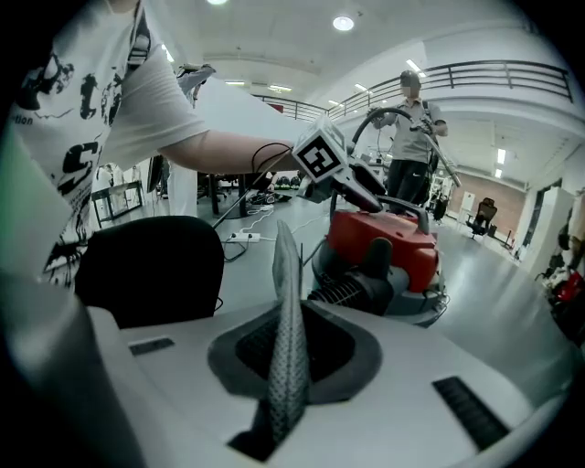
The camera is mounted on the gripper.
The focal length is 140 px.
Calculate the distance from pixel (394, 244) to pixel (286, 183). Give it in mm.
4491 millimetres

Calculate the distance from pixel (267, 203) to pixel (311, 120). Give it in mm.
5779 millimetres

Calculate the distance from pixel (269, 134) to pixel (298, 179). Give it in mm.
1653 millimetres

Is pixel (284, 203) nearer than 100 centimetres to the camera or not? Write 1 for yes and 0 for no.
0

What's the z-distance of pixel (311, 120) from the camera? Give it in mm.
5305 millimetres

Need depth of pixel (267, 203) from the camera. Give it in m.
2.152 metres

